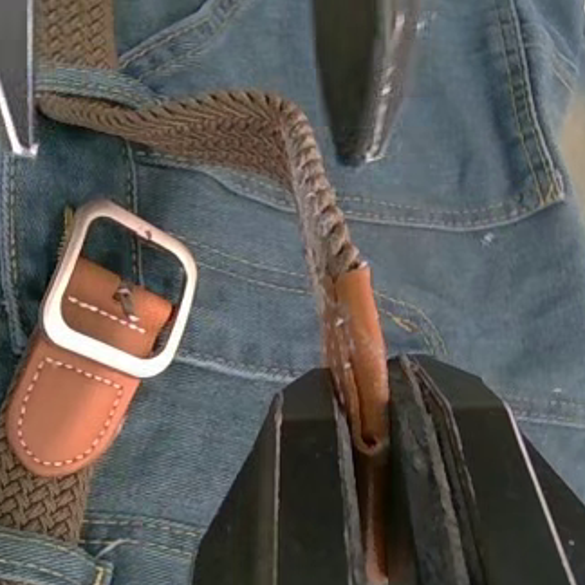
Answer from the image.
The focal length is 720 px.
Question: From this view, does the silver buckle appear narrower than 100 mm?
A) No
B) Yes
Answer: B

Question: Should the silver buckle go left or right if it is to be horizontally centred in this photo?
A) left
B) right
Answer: B

